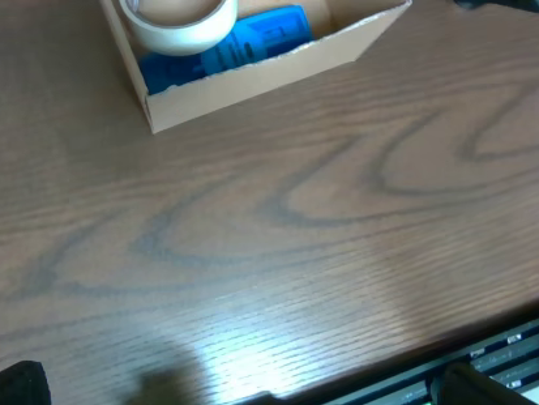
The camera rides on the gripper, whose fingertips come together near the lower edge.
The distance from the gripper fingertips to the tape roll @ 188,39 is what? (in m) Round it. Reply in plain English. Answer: Around 0.28m, I'd say.
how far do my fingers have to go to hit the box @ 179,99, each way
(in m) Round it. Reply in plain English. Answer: Move 0.04m left, 0.03m up and 0.22m forward.
